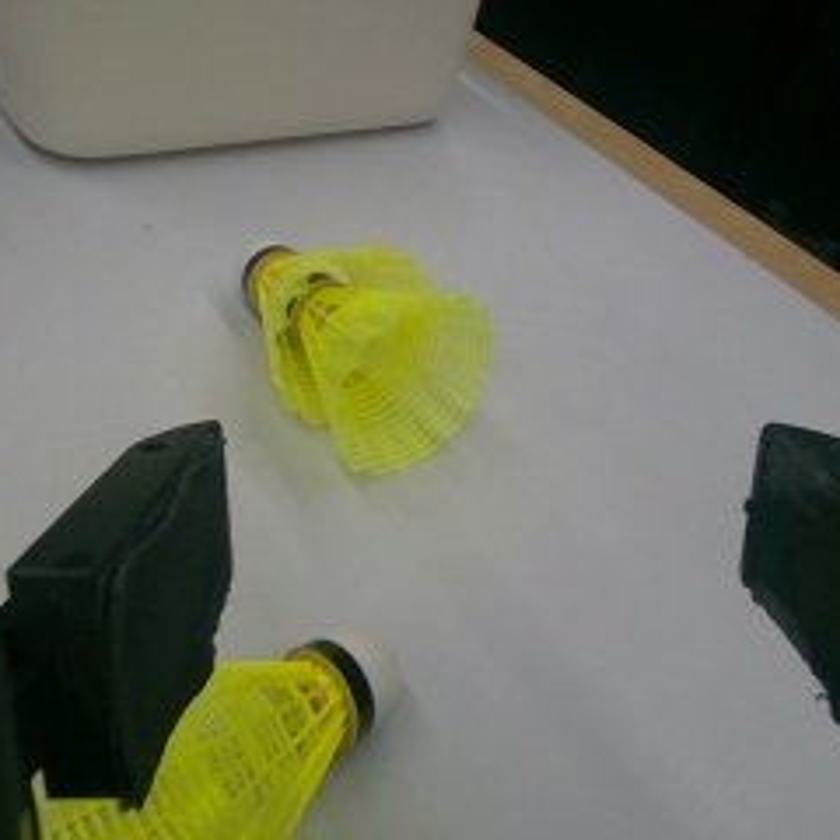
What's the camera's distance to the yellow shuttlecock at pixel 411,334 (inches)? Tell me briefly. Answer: The yellow shuttlecock at pixel 411,334 sits 10.5in from the camera.
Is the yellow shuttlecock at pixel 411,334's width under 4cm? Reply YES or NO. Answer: NO
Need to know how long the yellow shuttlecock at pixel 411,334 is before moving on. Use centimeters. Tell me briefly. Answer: The actual length of the yellow shuttlecock at pixel 411,334 is close to 9.6cm.
